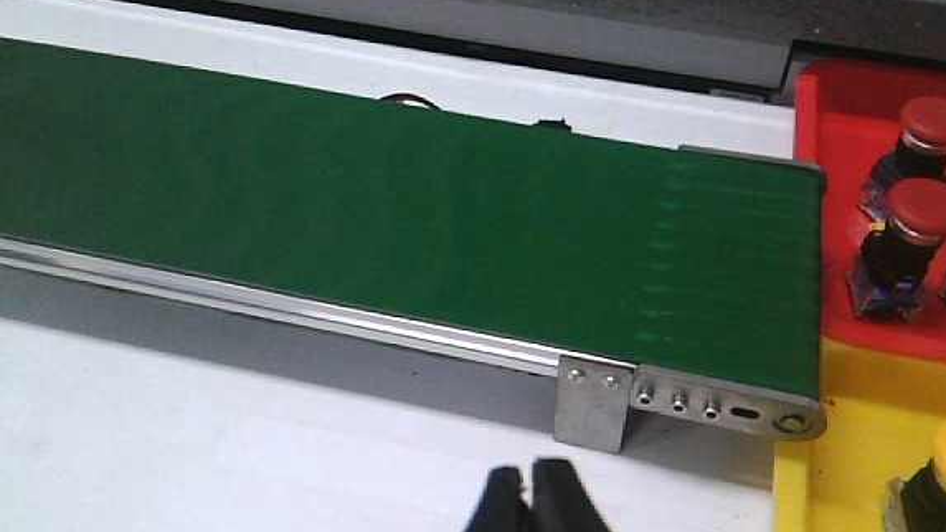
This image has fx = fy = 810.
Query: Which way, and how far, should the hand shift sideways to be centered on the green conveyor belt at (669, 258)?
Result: 2.6in right
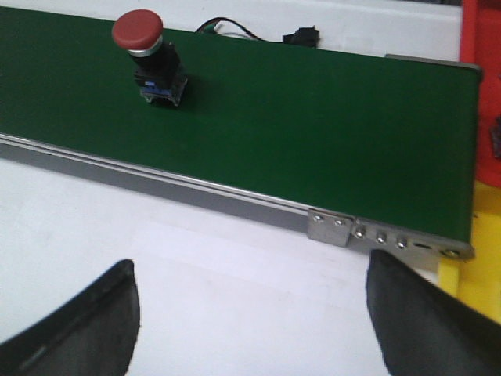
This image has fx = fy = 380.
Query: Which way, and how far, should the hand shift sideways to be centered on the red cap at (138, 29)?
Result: 3.2in left
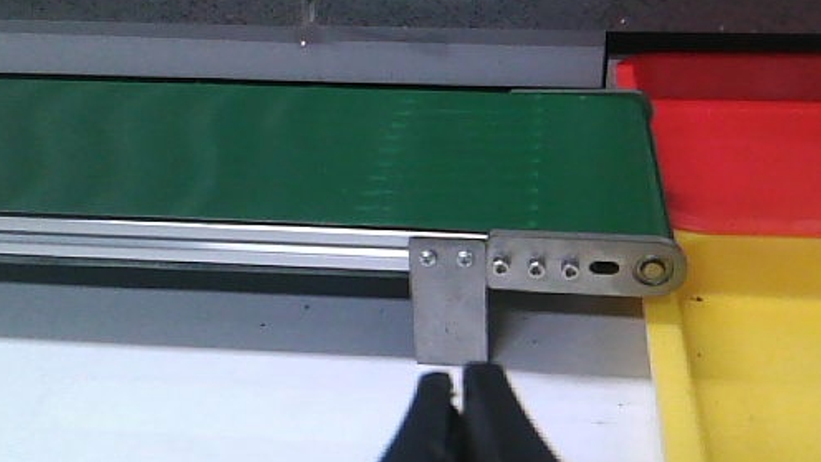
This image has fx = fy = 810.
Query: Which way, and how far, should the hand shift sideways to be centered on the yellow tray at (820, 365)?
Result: 6.2in right
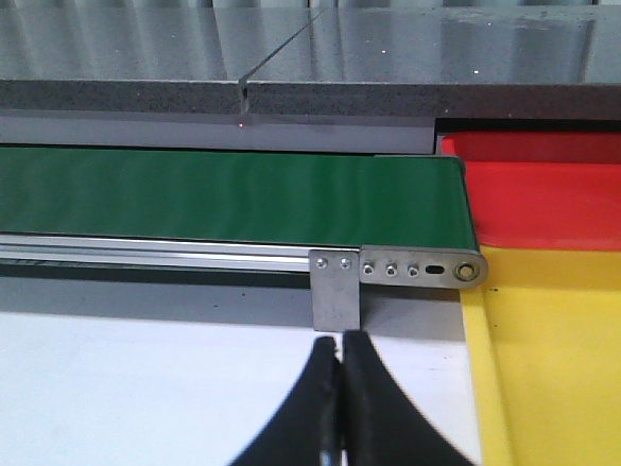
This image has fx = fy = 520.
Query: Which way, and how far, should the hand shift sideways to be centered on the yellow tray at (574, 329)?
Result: 6.3in right
